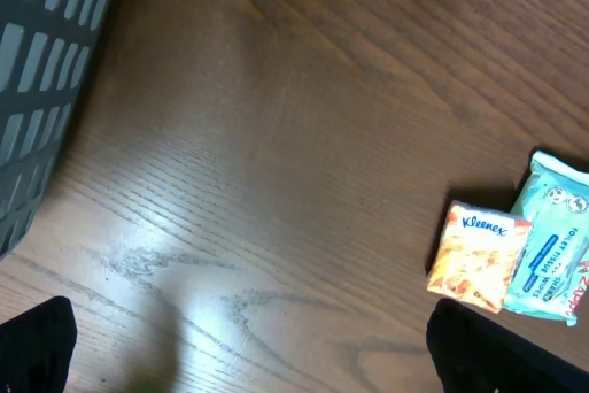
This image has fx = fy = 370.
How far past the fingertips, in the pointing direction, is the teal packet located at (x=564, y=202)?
17.8 centimetres
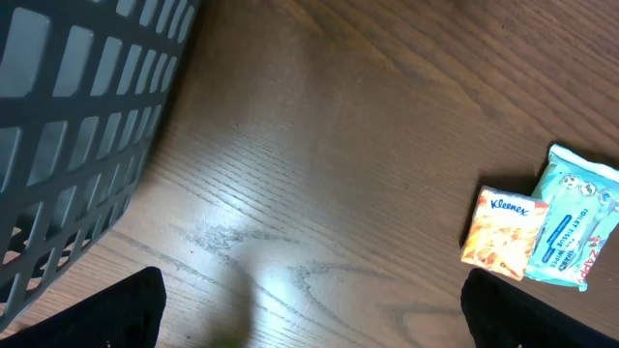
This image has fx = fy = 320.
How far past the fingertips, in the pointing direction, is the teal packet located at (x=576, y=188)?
17.8 centimetres
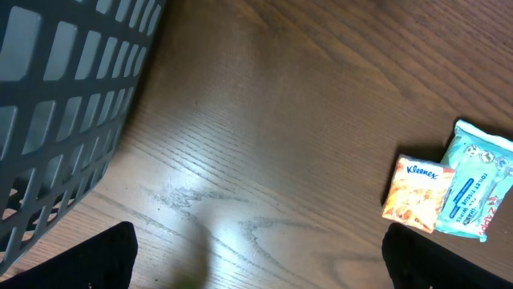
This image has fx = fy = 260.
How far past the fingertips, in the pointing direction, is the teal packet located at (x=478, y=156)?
17.8 centimetres
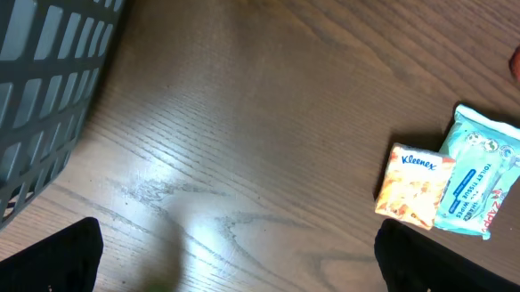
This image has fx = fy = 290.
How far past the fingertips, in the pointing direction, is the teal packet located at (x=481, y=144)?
17.4 centimetres
